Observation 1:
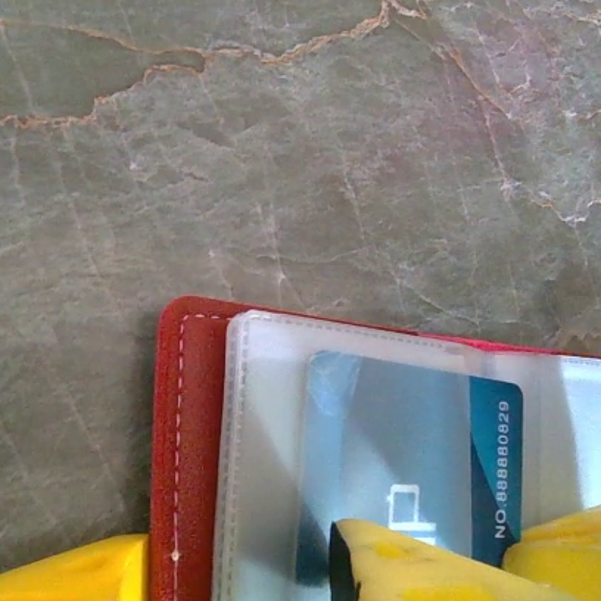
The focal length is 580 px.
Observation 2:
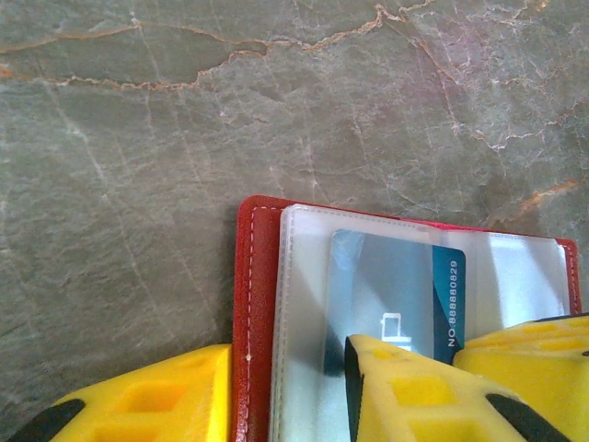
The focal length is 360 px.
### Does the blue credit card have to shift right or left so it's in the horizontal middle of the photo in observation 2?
Left

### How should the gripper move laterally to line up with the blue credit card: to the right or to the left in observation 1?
Right

